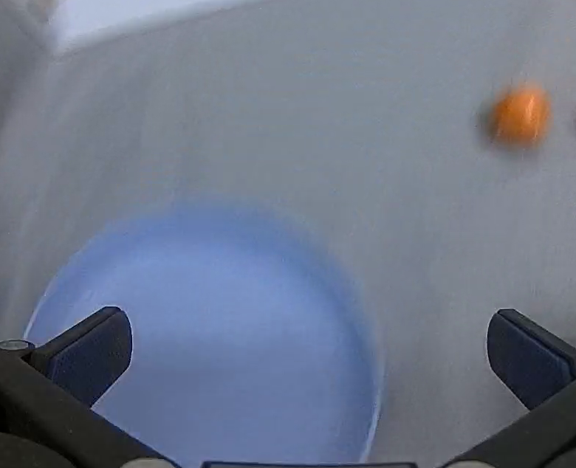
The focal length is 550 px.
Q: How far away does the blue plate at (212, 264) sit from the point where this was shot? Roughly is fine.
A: About 33 cm
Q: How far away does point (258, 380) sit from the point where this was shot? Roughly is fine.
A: About 30 cm
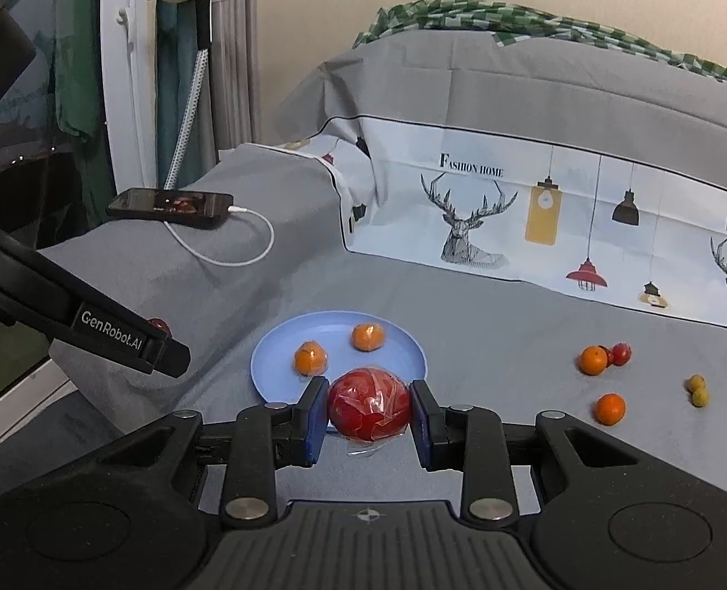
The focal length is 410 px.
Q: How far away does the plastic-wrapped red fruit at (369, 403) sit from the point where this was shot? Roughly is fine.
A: About 13 cm
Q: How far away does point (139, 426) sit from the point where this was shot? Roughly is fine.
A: About 35 cm
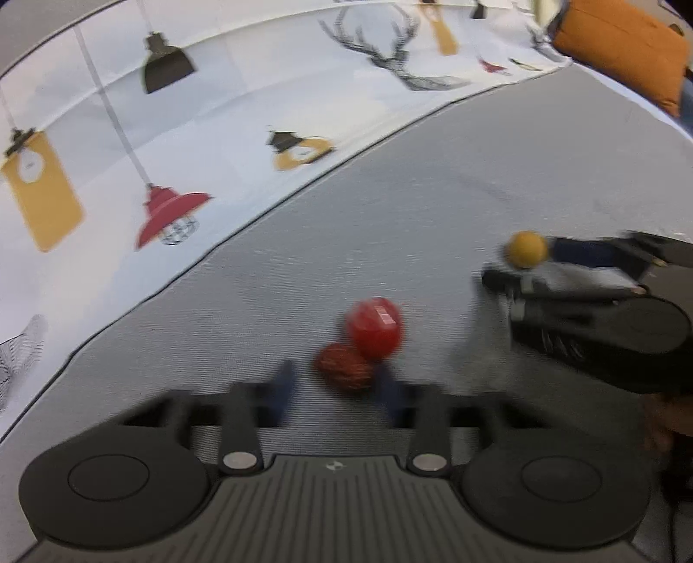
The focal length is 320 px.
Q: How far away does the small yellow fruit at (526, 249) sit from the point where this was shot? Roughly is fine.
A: About 19 cm
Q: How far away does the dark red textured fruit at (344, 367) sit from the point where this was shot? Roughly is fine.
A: About 16 cm
